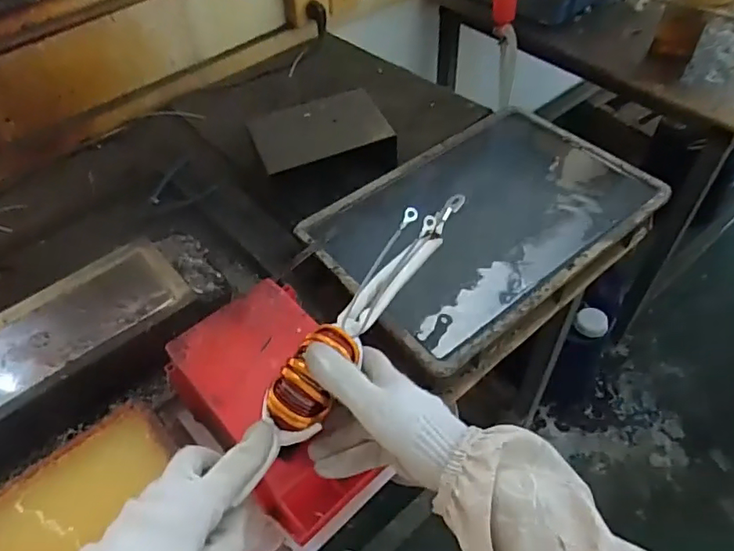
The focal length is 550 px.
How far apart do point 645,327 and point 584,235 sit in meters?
1.182

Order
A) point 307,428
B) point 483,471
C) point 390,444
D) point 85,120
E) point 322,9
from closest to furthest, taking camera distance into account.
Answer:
point 483,471 < point 390,444 < point 307,428 < point 85,120 < point 322,9

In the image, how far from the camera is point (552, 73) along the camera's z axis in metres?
2.118

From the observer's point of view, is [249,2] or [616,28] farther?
[616,28]

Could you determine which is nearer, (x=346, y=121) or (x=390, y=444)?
(x=390, y=444)

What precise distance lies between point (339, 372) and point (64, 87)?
2.902 feet

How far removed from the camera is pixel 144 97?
1.065 metres

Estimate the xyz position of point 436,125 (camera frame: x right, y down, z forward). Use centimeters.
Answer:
(13.0, -28.0, 102.5)

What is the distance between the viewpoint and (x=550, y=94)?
2.108m

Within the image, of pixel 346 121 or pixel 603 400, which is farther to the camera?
pixel 603 400

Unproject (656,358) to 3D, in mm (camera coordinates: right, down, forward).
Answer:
(822, 236, 1554)

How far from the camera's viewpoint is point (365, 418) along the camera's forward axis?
39.2 centimetres

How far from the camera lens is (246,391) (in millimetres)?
528

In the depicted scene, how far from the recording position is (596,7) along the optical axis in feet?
4.407

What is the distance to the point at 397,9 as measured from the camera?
1.372 m

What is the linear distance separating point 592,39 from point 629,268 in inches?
21.15

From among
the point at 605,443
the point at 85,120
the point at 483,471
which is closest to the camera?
the point at 483,471

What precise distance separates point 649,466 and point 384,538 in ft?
2.490

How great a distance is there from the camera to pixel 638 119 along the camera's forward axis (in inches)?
89.04

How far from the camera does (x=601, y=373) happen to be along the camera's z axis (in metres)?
1.605

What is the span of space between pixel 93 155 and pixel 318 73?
471mm

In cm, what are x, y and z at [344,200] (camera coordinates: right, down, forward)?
(-3.1, -10.6, 77.4)

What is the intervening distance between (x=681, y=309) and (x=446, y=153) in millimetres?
1301
